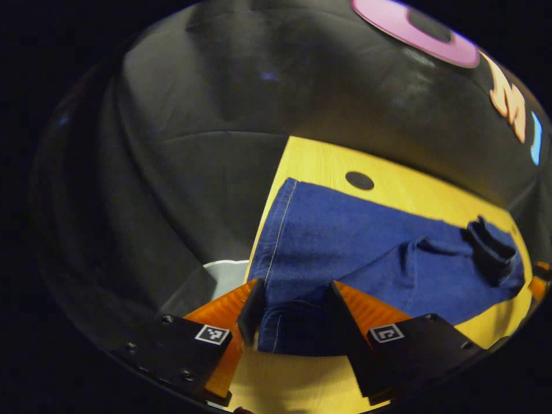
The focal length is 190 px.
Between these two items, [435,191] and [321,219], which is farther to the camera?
[435,191]

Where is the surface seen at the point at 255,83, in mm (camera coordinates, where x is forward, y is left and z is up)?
(259, 45, 252)

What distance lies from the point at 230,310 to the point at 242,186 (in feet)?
1.274

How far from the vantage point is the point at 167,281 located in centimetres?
40.5

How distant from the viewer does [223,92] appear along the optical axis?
10.89 inches

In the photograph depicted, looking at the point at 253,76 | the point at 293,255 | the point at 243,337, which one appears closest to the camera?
the point at 243,337

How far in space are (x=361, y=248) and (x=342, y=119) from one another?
271 millimetres

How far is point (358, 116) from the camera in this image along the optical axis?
278mm

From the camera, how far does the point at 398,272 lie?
14.4cm

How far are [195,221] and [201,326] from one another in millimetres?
472

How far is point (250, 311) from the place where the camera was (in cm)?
9.6

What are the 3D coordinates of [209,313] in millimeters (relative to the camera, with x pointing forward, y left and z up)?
(83, 40, -68)

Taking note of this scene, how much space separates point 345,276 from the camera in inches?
5.59

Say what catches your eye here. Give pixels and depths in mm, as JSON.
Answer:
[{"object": "jeans", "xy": [342, 247], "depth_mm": 164}]

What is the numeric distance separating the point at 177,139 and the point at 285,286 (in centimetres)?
38.2

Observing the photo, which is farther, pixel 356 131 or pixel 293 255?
pixel 356 131

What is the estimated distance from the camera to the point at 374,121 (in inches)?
10.79

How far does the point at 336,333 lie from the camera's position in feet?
0.303
